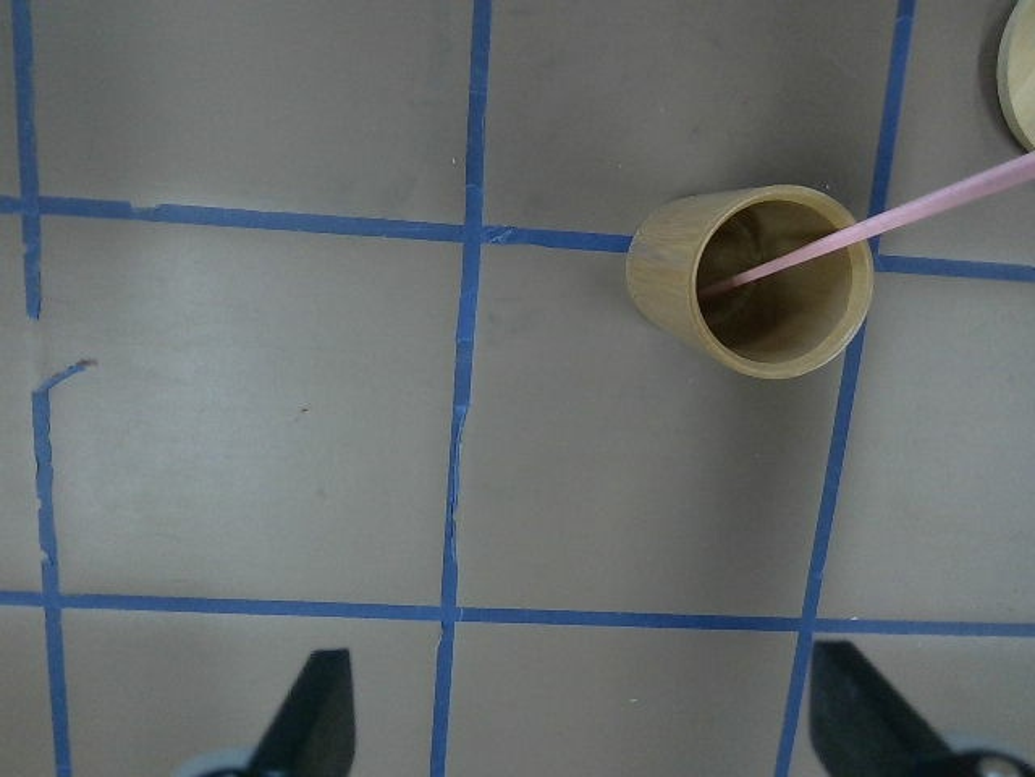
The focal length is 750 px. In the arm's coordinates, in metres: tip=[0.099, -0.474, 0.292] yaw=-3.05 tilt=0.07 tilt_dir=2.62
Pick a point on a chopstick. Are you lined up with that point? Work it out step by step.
Chopstick: at (904, 211)
Going straight down, the gripper lands at: (511, 409)
Offset right in the image ~ 0.146 m
Offset up in the image ~ 0.101 m
Image right, in the arm's axes = (cos(yaw), sin(yaw)) = (cos(-3.05), sin(-3.05)) = (-0.996, -0.091)
Image up, in the arm's axes = (-sin(yaw), cos(yaw)) = (0.091, -0.996)
Move = offset right * image right + offset up * image up = 0.146 * (-0.996, -0.091) + 0.101 * (0.091, -0.996) = (-0.136, -0.114) m
New position = tip + move = (0.099, -0.474) + (-0.136, -0.114) = (-0.037, -0.588) m
Distance to move = sqrt((-0.136)**2 + (-0.114)**2) = 0.177 m
Lined up (within 0.02 m)? 0.177 >= 0.02, so no
